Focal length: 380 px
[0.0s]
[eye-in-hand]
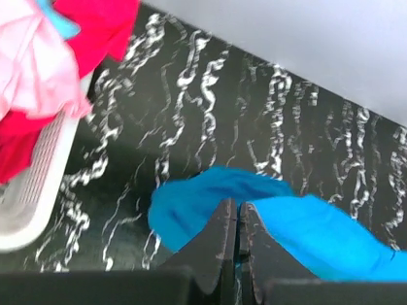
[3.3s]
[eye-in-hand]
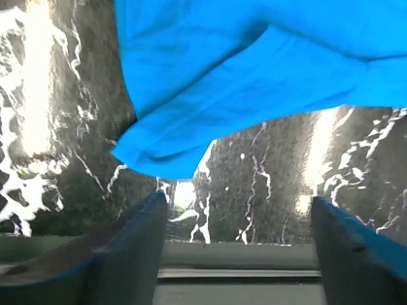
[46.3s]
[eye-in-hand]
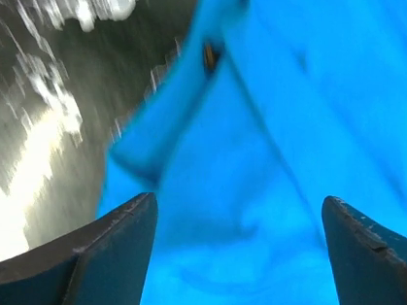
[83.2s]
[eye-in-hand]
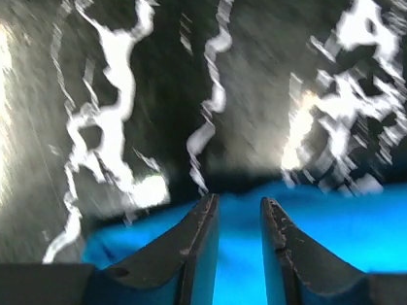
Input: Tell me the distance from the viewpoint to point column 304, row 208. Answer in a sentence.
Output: In camera coordinates, point column 304, row 208 has a depth of 169 mm.
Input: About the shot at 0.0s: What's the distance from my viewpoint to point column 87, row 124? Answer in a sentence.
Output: From where the picture was taken, point column 87, row 124 is about 521 mm away.
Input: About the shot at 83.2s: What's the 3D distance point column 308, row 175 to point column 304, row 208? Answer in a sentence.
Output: In the real scene, point column 308, row 175 and point column 304, row 208 are separated by 17 mm, point to point.
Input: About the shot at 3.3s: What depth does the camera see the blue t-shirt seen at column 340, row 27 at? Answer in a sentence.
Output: The camera's distance to the blue t-shirt seen at column 340, row 27 comes out to 269 mm.
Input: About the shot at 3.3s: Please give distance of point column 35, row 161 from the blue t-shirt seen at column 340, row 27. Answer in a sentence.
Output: The distance of point column 35, row 161 from the blue t-shirt seen at column 340, row 27 is about 238 mm.
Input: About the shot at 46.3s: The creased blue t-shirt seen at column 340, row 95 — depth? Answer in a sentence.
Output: Along the camera's viewing axis, the creased blue t-shirt seen at column 340, row 95 is 226 mm out.
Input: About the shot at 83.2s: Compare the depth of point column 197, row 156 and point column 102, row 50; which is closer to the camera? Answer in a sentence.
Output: Of point column 197, row 156 and point column 102, row 50, the shallower in depth is point column 102, row 50.
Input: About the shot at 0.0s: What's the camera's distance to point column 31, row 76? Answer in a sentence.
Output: The depth at point column 31, row 76 is 410 mm.
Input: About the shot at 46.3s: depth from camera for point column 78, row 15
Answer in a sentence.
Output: Point column 78, row 15 sits 210 mm from the camera.
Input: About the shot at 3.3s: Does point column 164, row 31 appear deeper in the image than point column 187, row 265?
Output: no
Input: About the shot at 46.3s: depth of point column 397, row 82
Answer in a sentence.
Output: Measured from the camera, point column 397, row 82 is 229 mm away.
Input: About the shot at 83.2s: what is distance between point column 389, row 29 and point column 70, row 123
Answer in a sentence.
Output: Measured point to point, point column 389, row 29 and point column 70, row 123 are 137 mm apart.
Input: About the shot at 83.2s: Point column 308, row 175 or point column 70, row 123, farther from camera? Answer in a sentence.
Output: Seen from the camera, of point column 308, row 175 and point column 70, row 123 the further one is point column 308, row 175.
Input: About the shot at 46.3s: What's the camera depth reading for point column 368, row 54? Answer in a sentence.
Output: Point column 368, row 54 appears at a camera distance of 223 mm.
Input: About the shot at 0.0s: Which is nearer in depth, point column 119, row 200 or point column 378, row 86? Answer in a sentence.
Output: For point column 119, row 200 versus point column 378, row 86, closer to the camera is point column 119, row 200.
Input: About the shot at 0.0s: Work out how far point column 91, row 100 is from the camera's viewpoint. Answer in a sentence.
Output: The camera sees point column 91, row 100 at a depth of 529 mm.
